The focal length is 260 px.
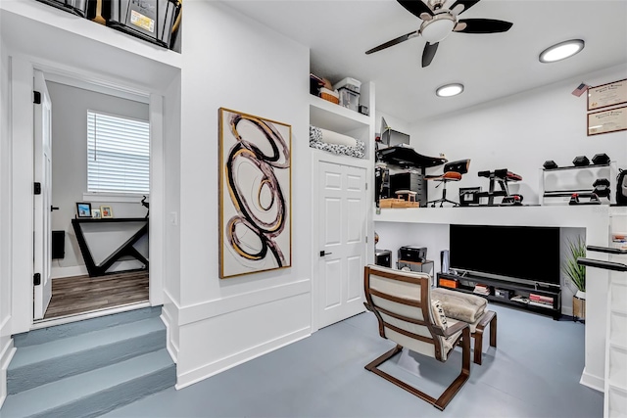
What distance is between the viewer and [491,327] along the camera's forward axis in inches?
105

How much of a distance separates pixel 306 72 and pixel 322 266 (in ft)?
7.28

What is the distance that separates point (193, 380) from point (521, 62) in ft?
15.8

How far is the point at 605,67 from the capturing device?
3.23m

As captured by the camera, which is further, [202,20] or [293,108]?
[293,108]

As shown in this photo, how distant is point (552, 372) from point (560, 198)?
7.82ft

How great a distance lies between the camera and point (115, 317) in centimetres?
231

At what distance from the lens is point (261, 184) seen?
248 cm

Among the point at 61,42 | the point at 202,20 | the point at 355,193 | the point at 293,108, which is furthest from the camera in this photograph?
the point at 355,193

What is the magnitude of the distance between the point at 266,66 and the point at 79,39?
1.42 m

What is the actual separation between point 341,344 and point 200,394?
4.54 feet

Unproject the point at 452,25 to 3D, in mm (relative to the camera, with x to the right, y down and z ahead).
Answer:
(1079, -1426, 2029)

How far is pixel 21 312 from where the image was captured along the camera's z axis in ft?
6.48

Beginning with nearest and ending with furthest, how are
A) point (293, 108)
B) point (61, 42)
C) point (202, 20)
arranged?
point (61, 42) → point (202, 20) → point (293, 108)

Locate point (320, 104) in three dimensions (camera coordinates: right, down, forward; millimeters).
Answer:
(87, -1242, 3088)

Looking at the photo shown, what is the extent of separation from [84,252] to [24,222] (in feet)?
5.59

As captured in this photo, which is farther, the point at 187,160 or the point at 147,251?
the point at 147,251

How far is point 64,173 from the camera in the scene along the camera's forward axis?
11.8 ft

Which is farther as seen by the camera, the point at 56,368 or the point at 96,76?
the point at 96,76

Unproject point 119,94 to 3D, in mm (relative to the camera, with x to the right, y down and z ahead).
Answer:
(-2784, -1641, 3730)

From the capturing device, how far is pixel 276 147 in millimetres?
2594

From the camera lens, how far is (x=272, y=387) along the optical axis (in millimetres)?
2074

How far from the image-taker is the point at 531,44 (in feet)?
9.17
